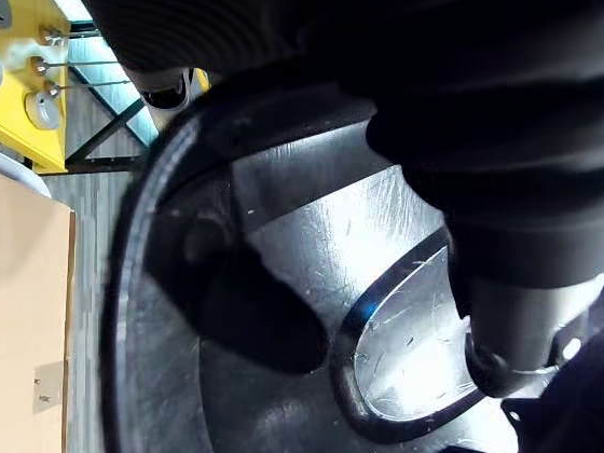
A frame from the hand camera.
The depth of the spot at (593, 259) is 6.6 centimeters.
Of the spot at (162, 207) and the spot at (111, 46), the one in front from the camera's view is the spot at (111, 46).
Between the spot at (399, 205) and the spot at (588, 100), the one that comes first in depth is the spot at (588, 100).
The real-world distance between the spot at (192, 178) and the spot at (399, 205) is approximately 8.0 centimeters.
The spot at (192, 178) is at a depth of 10.2 centimeters.
